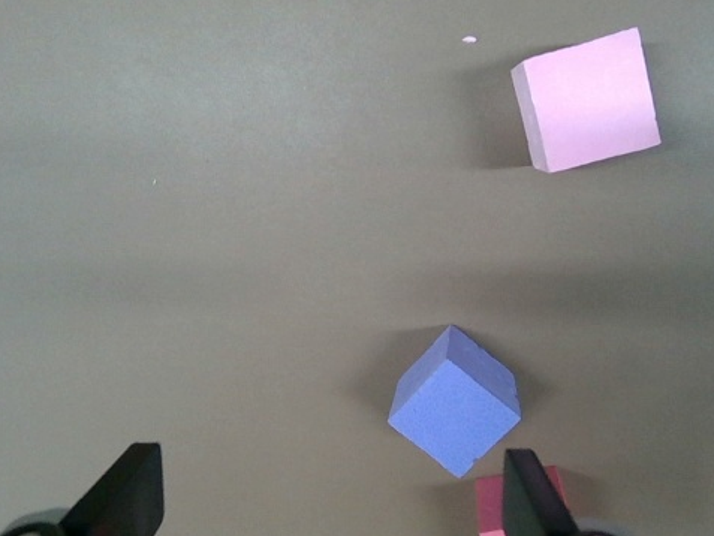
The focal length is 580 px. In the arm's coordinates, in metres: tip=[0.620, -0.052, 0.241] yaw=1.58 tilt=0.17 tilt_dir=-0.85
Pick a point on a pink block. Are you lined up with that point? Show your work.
Pink block: pixel (490, 523)
Where the gripper would land: (401, 277)
Error right in the image ≈ 0.061 m
Error up in the image ≈ -0.157 m
Image right, in the arm's axes = (cos(yaw), sin(yaw)) = (cos(1.58), sin(1.58)) = (-0.009, 1.000)
Image up, in the arm's axes = (-sin(yaw), cos(yaw)) = (-1.000, -0.009)
Move = error right × image right + error up × image up = 0.061 × (-0.009, 1.000) + (-0.157) × (-1.000, -0.009) = (0.156, 0.062) m
Goal = tip + move = (0.620, -0.052) + (0.156, 0.062) = (0.776, 0.010) m
Distance to move = √(0.156² + 0.062²) = 0.168 m
Lined up (within 0.02 m)? 0.168 ≥ 0.02, so no
